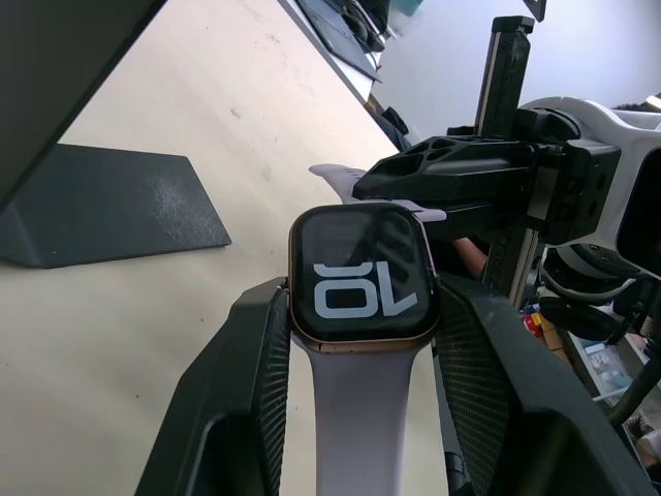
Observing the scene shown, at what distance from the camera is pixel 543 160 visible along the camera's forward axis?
14.3cm

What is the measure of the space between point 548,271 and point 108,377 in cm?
26.7

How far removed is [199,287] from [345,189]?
0.306 feet

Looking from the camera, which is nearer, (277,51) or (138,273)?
(138,273)

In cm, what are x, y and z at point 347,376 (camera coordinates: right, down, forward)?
(0.5, 3.0, 9.4)

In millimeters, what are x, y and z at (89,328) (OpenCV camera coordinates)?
(-85, 28, 144)

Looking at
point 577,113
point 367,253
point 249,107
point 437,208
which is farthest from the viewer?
point 249,107

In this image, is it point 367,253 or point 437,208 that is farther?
point 437,208

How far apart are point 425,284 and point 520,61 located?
0.11m

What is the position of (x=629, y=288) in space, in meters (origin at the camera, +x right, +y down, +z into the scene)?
(0.211, 0.028, 0.277)

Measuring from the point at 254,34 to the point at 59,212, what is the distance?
0.38 m

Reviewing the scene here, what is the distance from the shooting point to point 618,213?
0.15m

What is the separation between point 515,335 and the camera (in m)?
0.07

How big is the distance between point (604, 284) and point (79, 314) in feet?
1.01

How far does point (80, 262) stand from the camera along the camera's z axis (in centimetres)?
15.1

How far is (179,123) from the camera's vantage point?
0.820ft

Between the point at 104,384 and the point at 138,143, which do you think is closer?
the point at 104,384

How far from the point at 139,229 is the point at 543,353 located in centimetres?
16.5

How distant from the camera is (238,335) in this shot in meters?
0.07

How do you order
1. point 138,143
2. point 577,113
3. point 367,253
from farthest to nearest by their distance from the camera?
point 138,143 > point 577,113 > point 367,253

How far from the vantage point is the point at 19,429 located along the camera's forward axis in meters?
0.11

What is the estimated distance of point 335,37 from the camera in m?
0.89

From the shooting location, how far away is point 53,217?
149mm
